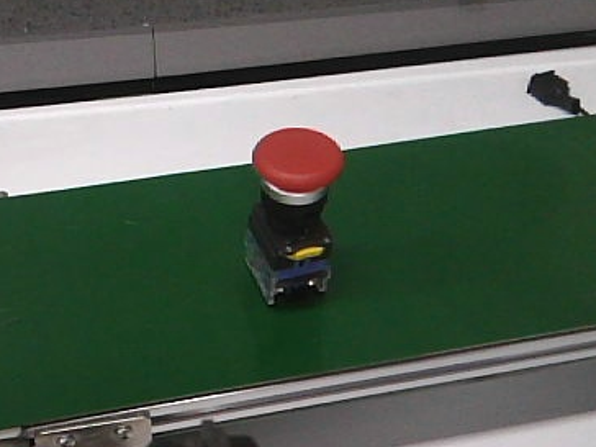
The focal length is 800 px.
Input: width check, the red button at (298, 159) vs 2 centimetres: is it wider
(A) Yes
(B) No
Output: (A)
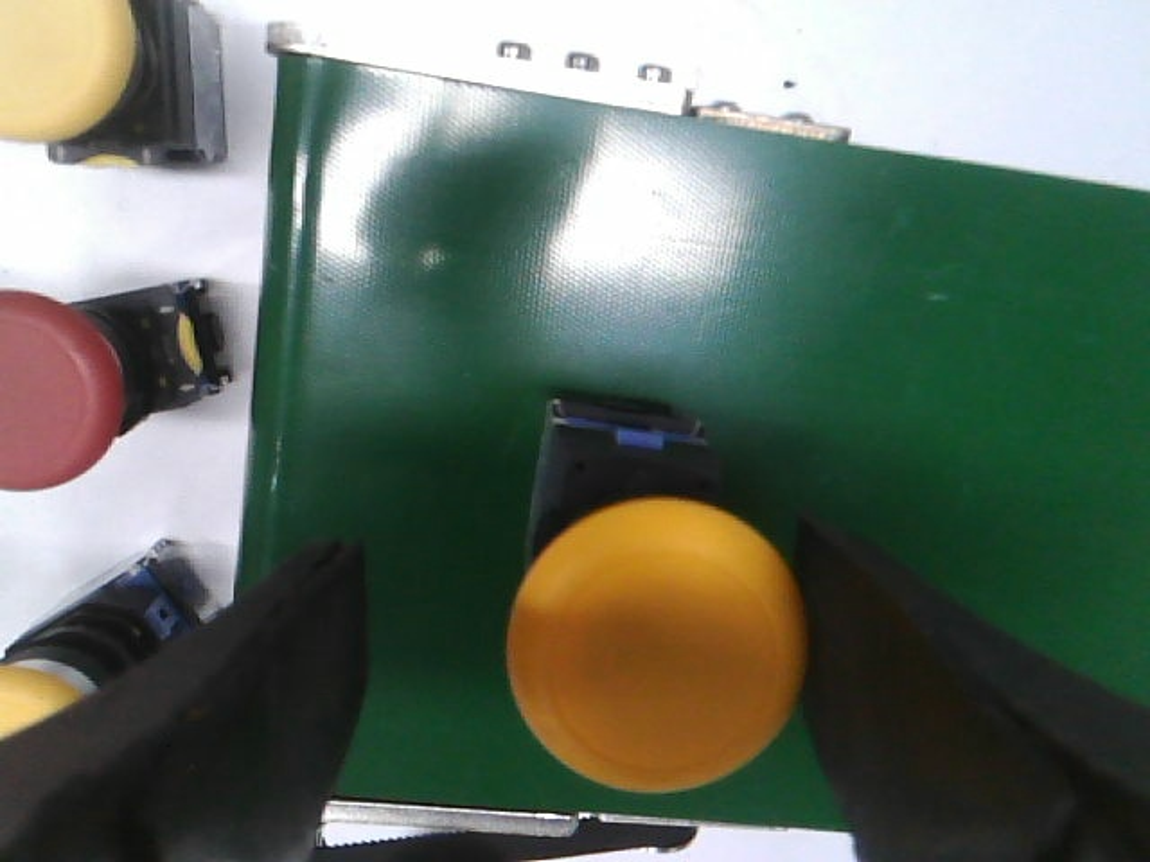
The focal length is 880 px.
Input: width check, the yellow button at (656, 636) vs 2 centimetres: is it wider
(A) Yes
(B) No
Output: (A)
